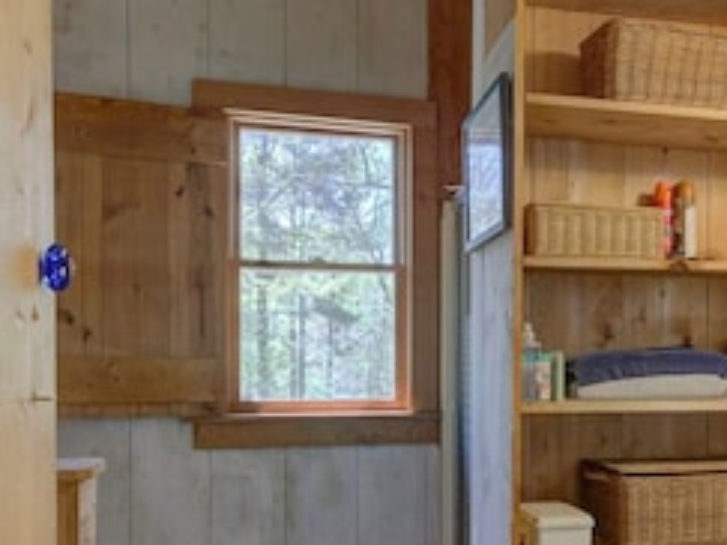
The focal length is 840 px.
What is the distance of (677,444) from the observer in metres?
2.01

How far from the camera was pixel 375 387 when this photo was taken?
306 centimetres

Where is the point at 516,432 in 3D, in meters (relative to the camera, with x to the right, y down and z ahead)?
(0.32, 0.33, 1.70)

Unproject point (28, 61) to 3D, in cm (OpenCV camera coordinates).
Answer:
(-34, -22, 103)

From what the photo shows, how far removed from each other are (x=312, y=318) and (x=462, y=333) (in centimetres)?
53

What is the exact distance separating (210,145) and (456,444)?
1268mm

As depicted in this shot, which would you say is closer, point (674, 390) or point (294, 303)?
point (674, 390)

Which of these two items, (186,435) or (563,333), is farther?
(186,435)

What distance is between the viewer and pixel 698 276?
6.70ft

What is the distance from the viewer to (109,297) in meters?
2.91

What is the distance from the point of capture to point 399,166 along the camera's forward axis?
3.12 m

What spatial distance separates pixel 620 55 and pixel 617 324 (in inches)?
25.1

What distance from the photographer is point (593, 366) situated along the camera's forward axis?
6.06ft

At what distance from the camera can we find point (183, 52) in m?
3.06

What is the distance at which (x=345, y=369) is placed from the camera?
3059 mm

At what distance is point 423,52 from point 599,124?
131 cm

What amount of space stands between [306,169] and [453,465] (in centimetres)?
115

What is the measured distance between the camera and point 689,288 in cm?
205

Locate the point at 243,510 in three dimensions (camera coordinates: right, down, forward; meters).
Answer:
(-0.38, 0.80, 2.90)

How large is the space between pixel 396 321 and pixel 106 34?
129cm

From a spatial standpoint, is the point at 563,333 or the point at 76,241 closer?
the point at 563,333
